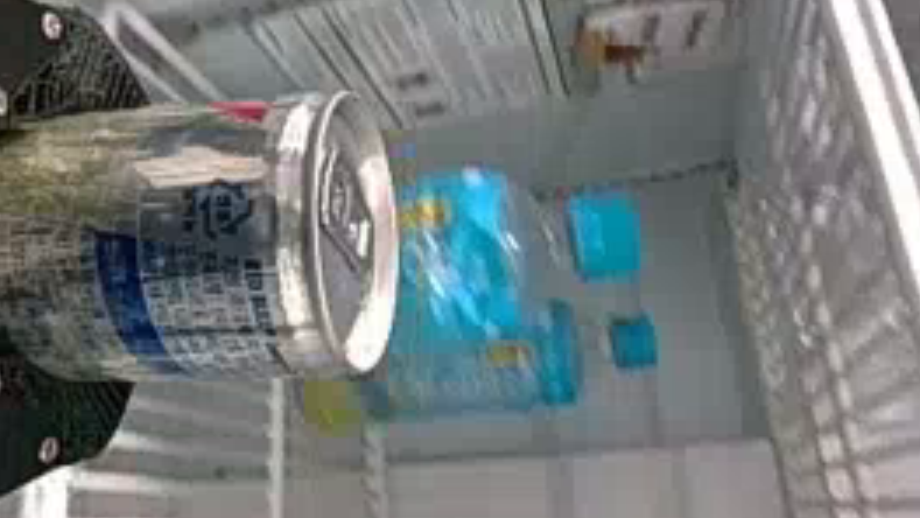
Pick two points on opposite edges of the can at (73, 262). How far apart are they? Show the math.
True span ≈ 4.8 cm
Edges: (69, 118), (78, 380)
Apparent span = √((78 - 69)² + (380 - 118)²) = 262 px
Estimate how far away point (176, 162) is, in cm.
12.8
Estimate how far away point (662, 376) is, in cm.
54.0
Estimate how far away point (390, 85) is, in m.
0.433
